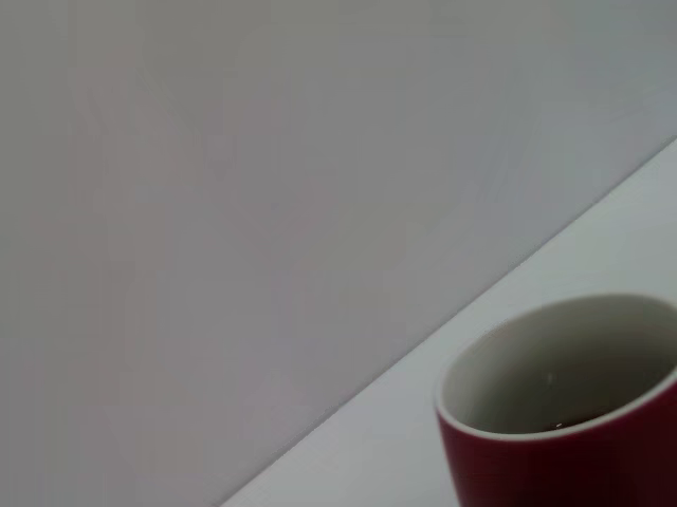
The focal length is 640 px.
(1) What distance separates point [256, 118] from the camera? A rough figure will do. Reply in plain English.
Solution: 397 millimeters.
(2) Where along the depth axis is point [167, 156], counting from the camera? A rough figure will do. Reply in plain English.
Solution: About 366 millimeters.
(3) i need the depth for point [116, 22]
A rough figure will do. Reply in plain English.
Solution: I'd say 347 millimeters.
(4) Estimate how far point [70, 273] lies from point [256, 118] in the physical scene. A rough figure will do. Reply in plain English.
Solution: Roughly 142 millimeters.
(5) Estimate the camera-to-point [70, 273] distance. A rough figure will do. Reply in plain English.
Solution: About 339 millimeters.
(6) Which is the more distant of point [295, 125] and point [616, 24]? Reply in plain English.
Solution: That would be point [616, 24].
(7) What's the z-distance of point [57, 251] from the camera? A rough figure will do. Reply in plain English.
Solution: Depth: 335 millimeters.
